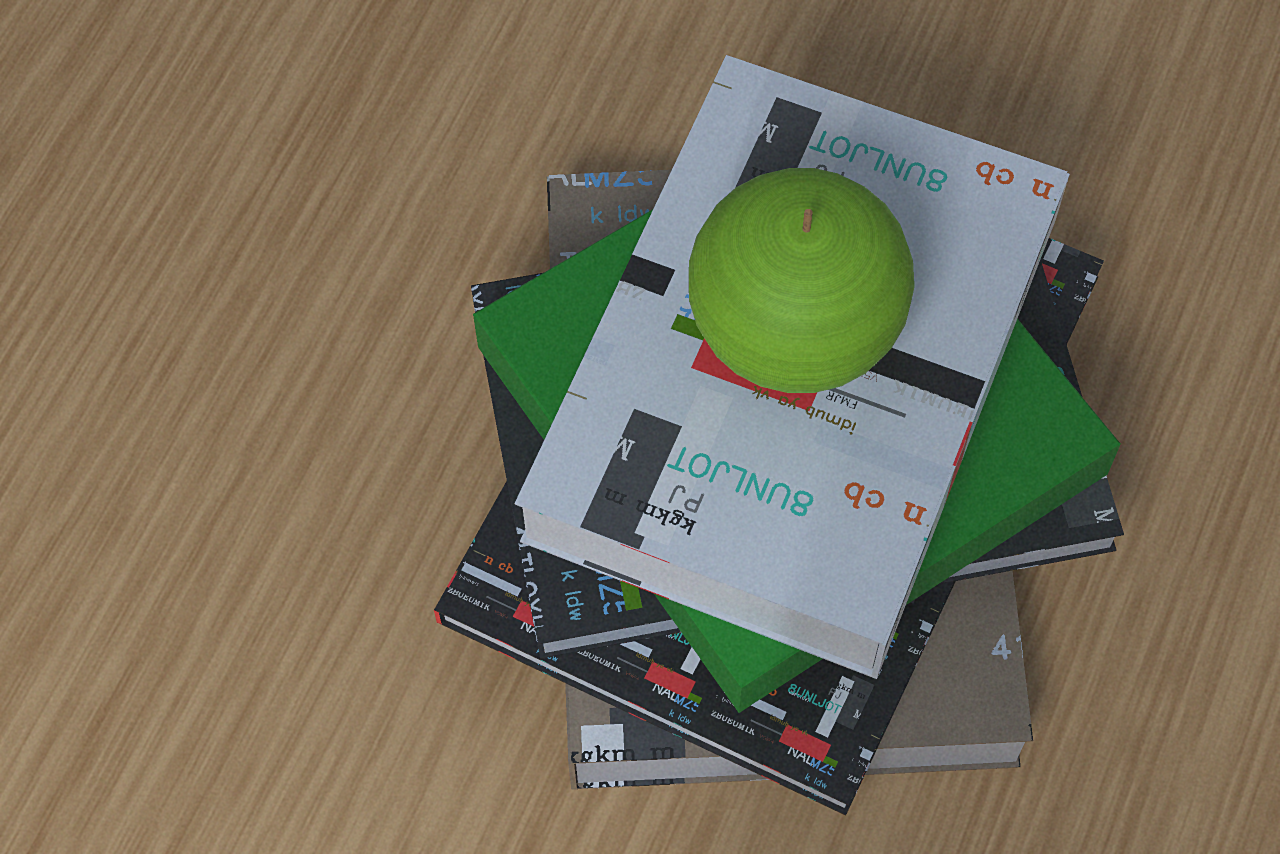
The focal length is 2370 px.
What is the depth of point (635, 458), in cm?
76.6
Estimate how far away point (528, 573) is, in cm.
81.5
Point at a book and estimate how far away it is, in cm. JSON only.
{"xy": [772, 467], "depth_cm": 76.5}
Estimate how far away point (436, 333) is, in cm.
92.4
